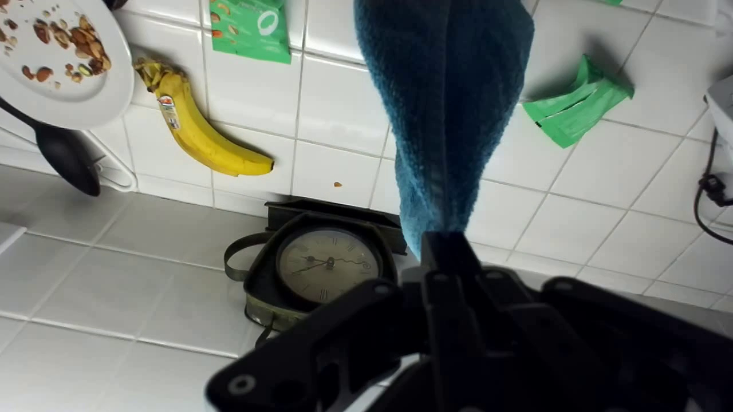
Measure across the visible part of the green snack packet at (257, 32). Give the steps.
True span ≈ 8.2 cm
Opposite edges: (212, 32), (287, 32)
Apparent span = 287 − 212 = 75 px
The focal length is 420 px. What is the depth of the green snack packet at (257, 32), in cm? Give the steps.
Depth = focal length × true span / apparent span = 420 × 8.2 / 75 = 45.9 cm
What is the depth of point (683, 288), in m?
0.635
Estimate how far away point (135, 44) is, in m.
0.476
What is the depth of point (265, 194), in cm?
59.8
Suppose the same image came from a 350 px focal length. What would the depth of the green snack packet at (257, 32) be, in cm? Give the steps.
Depth = focal length × true span / apparent span = 350 × 8.2 / 75 = 38.3 cm
